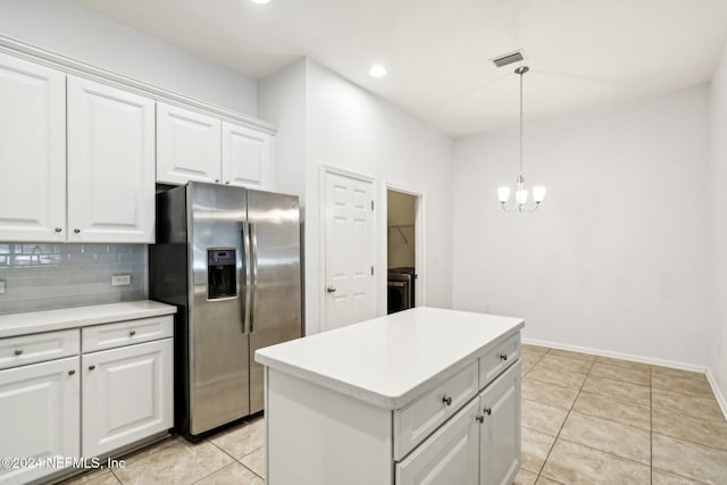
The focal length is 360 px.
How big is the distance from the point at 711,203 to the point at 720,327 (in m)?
1.21

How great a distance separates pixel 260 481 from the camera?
199 cm

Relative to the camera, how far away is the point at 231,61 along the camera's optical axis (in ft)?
10.6

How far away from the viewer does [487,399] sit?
1.57m

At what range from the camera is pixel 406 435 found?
108cm

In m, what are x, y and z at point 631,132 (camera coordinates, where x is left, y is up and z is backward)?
(-3.06, 1.26, -4.09)

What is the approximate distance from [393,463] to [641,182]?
14.6ft

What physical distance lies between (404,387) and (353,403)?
0.18 m

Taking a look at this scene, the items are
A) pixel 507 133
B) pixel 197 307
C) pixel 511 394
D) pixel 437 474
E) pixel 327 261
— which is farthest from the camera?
pixel 507 133

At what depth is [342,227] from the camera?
11.5ft

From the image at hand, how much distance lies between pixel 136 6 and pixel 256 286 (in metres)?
2.12

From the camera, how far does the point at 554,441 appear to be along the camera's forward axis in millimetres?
2398

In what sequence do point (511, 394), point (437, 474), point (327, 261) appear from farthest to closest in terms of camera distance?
point (327, 261) → point (511, 394) → point (437, 474)

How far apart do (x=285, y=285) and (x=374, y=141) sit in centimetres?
193

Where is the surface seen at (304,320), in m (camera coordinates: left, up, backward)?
(0.51, -0.68, -3.10)

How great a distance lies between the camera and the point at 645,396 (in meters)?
3.09

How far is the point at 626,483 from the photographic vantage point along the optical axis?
1.98m

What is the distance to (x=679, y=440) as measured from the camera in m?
2.40

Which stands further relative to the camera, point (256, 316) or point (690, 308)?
point (690, 308)

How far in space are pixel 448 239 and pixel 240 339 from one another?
11.8 ft

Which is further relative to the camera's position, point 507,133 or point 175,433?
point 507,133

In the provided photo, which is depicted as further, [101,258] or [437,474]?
[101,258]

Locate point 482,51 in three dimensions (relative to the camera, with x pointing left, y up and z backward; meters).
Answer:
(-1.02, 1.63, -3.06)
